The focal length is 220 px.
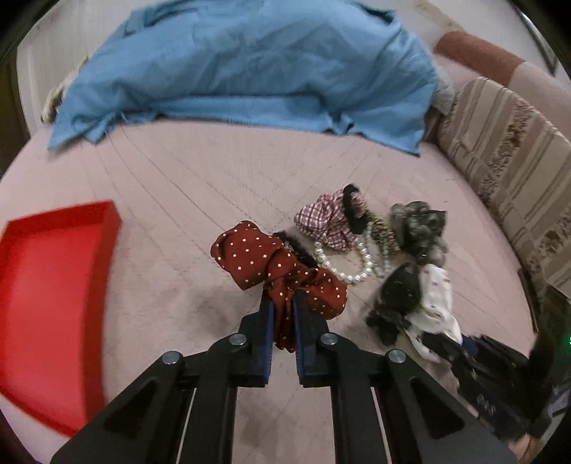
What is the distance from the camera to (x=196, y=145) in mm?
318

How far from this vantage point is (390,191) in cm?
33.1

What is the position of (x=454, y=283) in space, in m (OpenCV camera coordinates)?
(0.240, 0.063, 0.236)

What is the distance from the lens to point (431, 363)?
0.546ft

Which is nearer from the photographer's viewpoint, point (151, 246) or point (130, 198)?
point (151, 246)

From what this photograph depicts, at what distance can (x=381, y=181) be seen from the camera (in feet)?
1.124

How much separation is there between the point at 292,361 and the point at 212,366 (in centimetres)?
11.7

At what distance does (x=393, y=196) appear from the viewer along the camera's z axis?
0.326 meters

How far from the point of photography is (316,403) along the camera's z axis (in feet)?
0.456

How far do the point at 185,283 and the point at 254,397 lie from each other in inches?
4.60

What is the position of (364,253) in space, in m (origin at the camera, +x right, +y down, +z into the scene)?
(0.093, 0.017, 0.242)

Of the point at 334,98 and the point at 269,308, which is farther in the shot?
the point at 334,98

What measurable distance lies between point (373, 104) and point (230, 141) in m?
0.381

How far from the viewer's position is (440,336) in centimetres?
14.2

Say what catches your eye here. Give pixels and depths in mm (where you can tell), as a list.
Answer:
- leopard scrunchie (384, 232): 227 mm
- red tray (50, 286)
- dark red polka-dot scrunchie (275, 264): 115 mm
- pearl bracelet (352, 266)
- blue cloth (250, 71): 350 mm
- red-checked scrunchie (323, 221): 213 mm

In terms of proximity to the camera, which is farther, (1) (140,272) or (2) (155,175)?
(2) (155,175)

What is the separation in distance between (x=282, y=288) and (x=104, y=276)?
178mm

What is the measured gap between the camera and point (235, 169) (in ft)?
0.966
